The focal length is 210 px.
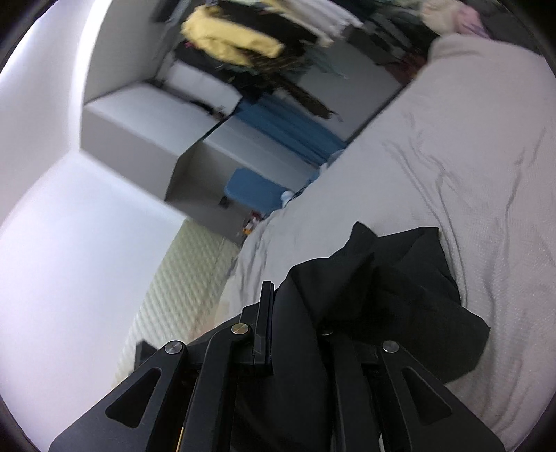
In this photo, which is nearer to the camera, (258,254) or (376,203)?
(376,203)

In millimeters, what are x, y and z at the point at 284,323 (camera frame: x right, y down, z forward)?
(3, 37, 81)

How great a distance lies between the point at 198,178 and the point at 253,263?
1114mm

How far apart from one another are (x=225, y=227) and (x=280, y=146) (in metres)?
1.094

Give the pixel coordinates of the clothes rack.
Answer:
(236,42)

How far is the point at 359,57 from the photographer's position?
1.516 meters

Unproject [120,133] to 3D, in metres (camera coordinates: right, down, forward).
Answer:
(-1.148, -0.733, 1.135)

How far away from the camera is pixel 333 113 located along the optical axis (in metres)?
1.307

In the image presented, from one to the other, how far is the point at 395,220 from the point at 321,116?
1225 mm

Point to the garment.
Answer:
(382, 278)

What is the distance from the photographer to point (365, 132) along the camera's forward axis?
772mm

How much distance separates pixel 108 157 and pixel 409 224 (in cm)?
200.3

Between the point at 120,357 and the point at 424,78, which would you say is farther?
the point at 120,357

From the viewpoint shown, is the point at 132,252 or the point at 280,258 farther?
the point at 132,252

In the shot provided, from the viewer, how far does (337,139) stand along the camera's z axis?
7.104 ft

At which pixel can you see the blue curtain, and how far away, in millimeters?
(288,129), 2116 millimeters

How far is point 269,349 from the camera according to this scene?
72mm

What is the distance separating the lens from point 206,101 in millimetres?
1921

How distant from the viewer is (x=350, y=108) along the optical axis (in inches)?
76.86

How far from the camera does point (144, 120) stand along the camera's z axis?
4.093 ft
